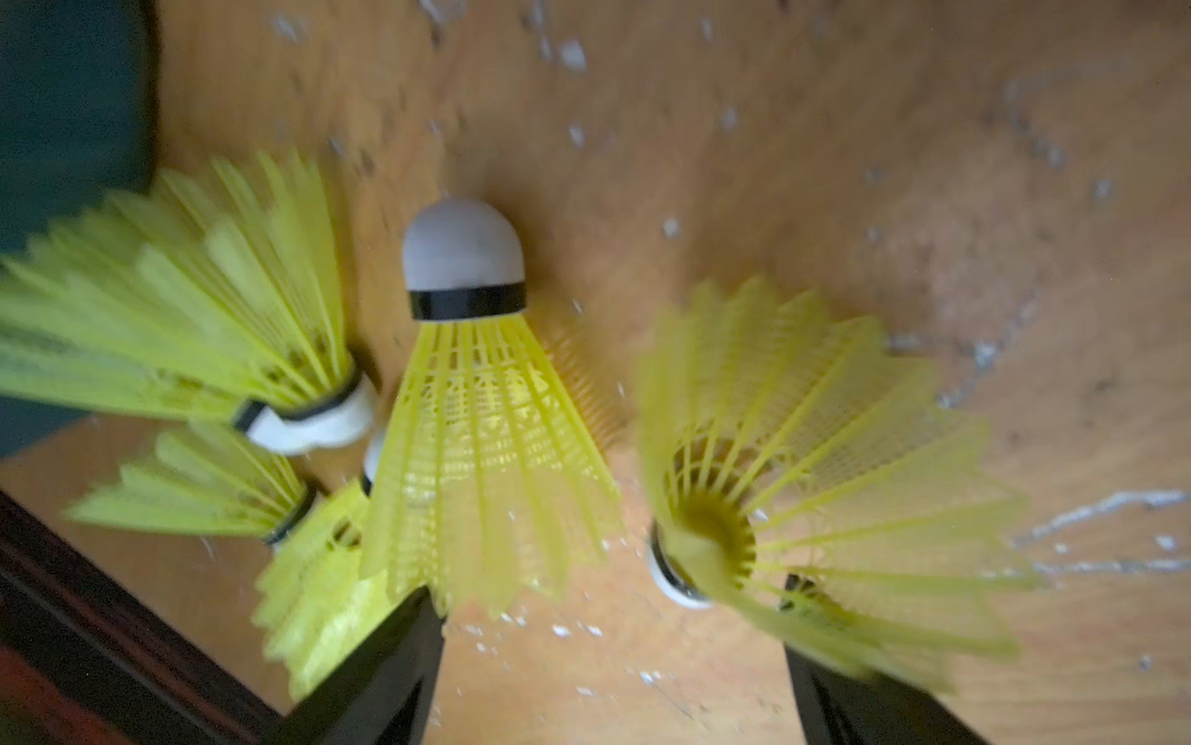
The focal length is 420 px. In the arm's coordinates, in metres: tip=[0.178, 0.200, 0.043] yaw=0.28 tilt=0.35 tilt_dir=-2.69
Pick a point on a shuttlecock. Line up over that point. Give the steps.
Shuttlecock: pixel (171, 303)
Going straight down, the gripper lands at: (643, 490)
Gap right in the image ≈ -0.125 m
Gap up in the image ≈ 0.050 m
Image right, in the arm's axes = (cos(yaw), sin(yaw)) = (cos(0.28), sin(0.28)) = (0.961, 0.276)
Image up, in the arm's axes = (-sin(yaw), cos(yaw)) = (-0.276, 0.961)
Move = gap right × image right + gap up × image up = -0.125 × (0.961, 0.276) + 0.050 × (-0.276, 0.961) = (-0.134, 0.014) m
Goal = tip + move = (0.178, 0.200) + (-0.134, 0.014) = (0.044, 0.214) m
Length of the move = √((-0.134)² + 0.014²) = 0.135 m
Lined up before moving (within 0.02 m)? 0.135 ≥ 0.02, so no
